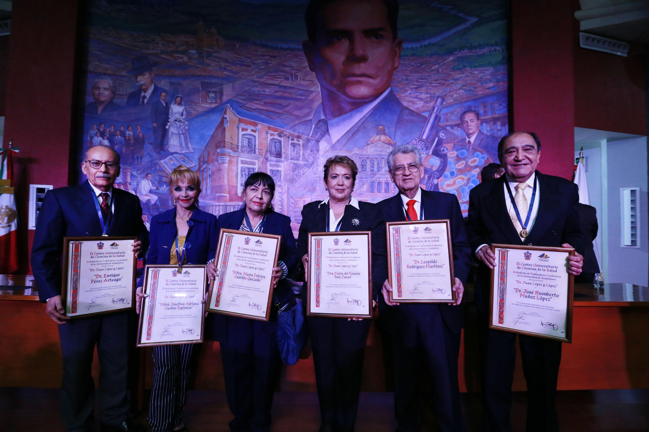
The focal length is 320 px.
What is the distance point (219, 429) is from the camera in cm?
233

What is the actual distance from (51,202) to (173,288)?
93 cm

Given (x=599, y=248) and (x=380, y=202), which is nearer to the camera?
(x=380, y=202)

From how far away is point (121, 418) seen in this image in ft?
7.01

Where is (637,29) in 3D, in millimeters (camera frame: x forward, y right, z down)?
(5449, 5316, -3176)

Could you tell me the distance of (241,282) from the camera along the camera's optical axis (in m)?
2.02

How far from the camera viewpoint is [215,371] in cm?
248

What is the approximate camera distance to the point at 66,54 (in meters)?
4.81

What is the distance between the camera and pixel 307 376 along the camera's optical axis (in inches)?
99.3

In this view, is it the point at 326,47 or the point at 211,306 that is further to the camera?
the point at 326,47

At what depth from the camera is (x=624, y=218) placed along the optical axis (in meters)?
6.16

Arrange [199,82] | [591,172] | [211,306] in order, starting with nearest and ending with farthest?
[211,306]
[199,82]
[591,172]

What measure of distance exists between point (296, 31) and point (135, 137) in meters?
3.07

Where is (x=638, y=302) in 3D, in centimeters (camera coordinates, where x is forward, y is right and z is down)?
(236, 231, 63)

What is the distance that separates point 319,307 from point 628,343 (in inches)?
94.1

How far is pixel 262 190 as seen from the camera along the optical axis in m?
2.17

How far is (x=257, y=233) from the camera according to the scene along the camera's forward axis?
6.66 feet

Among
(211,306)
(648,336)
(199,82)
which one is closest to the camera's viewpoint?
(211,306)

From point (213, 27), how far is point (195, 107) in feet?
4.42

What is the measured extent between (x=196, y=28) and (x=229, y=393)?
212 inches

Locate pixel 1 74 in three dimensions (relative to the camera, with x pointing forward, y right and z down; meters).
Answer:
(5.62, -5.65, -2.48)

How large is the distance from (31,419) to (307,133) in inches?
174
